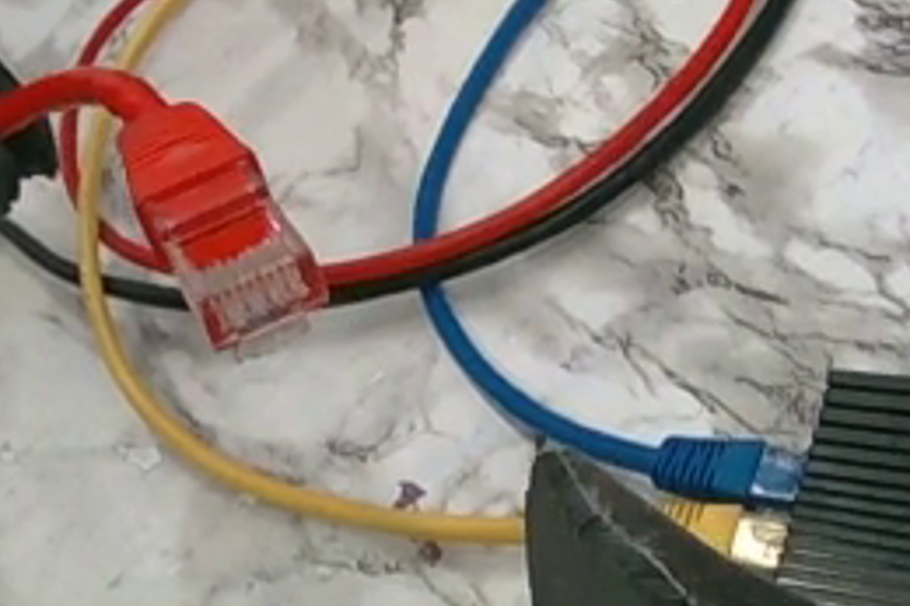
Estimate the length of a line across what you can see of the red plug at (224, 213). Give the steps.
Physical span ≈ 1.2 cm
Edge pixels: (161, 252), (269, 187)
Span in the image = √((269 - 161)² + (252 - 187)²) = 126 px
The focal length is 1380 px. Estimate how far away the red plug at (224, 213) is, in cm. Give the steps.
Depth = focal length × physical span / span in the image = 1380 × 1.2 / 126 = 13.1 cm
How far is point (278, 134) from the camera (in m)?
0.439
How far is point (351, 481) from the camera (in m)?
0.341
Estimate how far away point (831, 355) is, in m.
0.294
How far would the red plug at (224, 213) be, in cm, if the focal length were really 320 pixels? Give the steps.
Depth = focal length × physical span / span in the image = 320 × 1.2 / 126 = 3.0 cm
